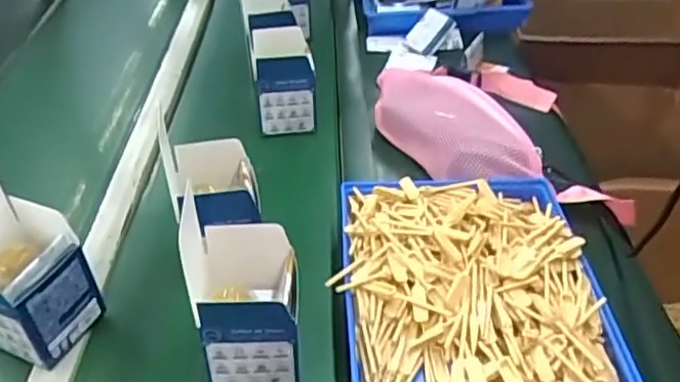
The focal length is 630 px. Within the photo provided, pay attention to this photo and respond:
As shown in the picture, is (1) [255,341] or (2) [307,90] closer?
(1) [255,341]

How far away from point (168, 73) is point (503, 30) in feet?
1.859

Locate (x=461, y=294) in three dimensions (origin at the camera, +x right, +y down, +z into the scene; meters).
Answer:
(0.110, 0.094, 0.589)

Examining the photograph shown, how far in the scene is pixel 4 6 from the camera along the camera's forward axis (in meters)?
1.224

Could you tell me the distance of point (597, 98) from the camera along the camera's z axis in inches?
49.11

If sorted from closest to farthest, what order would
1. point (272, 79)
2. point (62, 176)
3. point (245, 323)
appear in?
1. point (245, 323)
2. point (272, 79)
3. point (62, 176)

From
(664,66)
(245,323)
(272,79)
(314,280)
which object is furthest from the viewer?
(664,66)

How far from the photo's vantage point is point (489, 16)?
1.074m

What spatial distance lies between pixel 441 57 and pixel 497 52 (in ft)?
0.294

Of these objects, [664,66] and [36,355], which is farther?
[664,66]

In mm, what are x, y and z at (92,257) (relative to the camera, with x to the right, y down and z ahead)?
(-275, 74, 693)

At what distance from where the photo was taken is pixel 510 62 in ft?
3.442

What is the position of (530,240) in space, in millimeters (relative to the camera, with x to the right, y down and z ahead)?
(185, 48, 630)

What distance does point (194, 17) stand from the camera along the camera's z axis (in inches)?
44.72

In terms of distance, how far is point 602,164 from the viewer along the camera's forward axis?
1264 mm

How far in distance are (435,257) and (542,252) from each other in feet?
0.330

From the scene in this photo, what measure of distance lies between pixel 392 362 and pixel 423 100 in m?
0.376

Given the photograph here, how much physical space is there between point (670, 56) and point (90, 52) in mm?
1150

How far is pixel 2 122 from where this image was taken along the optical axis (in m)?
1.351

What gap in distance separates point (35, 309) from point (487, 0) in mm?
848

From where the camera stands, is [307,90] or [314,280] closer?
[307,90]

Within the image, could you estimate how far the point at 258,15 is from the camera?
89.6 centimetres

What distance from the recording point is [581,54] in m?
1.075
